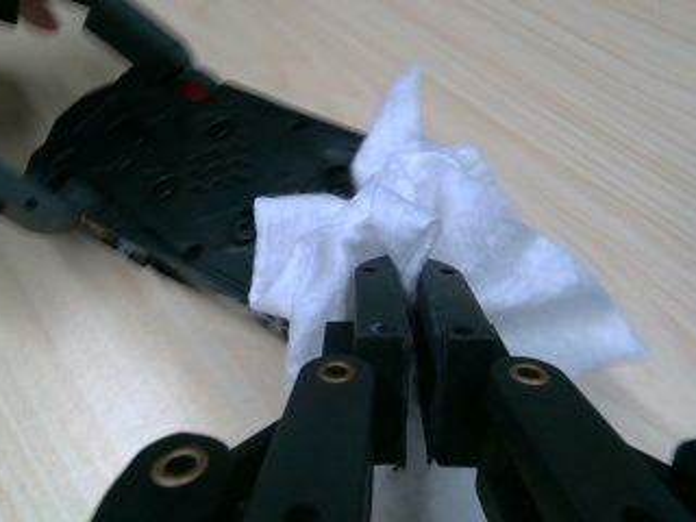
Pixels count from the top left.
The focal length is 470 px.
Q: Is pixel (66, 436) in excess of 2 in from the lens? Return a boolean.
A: true
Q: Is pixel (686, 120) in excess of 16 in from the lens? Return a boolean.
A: false
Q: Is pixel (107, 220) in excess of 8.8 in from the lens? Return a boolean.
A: false
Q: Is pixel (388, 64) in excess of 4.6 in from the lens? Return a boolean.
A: true
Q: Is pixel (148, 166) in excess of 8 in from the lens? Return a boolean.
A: false
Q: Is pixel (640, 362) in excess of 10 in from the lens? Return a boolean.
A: false
